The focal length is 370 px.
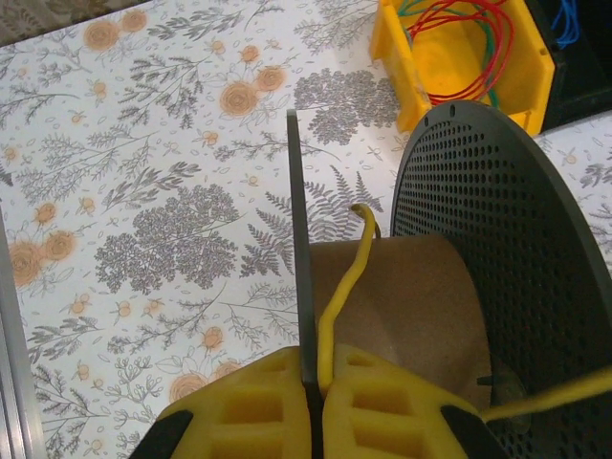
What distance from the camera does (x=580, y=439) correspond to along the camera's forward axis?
0.085 meters

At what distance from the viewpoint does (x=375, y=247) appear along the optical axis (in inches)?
5.91

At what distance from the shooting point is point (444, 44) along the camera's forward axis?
1.327 feet

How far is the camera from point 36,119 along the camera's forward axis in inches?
16.02

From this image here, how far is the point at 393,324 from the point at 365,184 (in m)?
0.271

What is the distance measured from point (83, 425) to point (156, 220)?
0.674 feet

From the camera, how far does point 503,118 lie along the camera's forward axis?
0.364 ft

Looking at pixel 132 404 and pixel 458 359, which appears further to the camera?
pixel 132 404

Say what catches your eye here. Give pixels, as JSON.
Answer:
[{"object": "yellow cord", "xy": [337, 293]}]

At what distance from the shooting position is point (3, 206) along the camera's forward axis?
390 mm

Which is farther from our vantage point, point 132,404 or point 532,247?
point 132,404

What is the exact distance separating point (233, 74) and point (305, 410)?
16.14 inches

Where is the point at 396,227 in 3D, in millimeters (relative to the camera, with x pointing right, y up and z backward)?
(50, 2, -215)

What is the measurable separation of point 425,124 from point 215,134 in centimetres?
28.1

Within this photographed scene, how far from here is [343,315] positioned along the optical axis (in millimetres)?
127

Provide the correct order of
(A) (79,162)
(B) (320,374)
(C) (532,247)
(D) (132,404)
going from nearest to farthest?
(B) (320,374) < (C) (532,247) < (D) (132,404) < (A) (79,162)

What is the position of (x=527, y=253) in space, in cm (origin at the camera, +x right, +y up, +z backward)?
(5.9, -0.6, -10.0)

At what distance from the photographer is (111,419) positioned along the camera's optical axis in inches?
13.77
